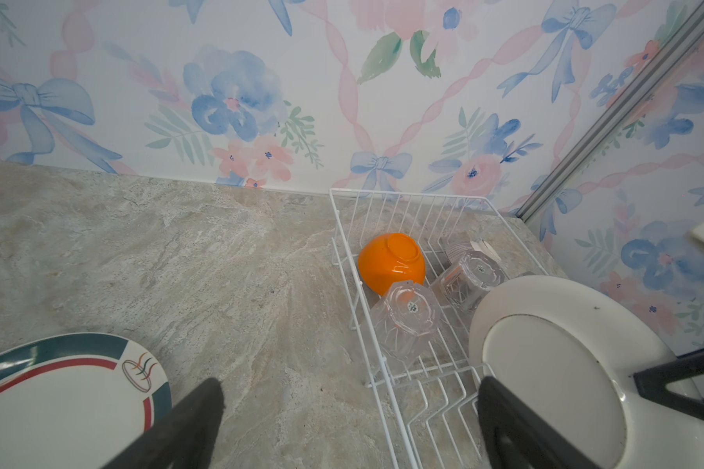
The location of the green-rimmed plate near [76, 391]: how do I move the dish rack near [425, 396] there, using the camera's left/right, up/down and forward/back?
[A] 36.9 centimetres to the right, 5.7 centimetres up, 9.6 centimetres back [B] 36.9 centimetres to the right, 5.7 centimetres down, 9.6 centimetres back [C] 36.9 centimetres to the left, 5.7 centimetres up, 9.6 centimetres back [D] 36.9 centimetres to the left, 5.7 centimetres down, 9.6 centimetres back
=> [C] 36.9 centimetres to the left, 5.7 centimetres up, 9.6 centimetres back
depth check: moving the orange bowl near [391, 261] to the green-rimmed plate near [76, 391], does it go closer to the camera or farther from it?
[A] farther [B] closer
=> [B] closer
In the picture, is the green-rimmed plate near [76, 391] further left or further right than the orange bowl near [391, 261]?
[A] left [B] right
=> [A] left
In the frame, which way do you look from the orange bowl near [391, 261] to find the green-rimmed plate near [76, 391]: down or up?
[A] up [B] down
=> [B] down
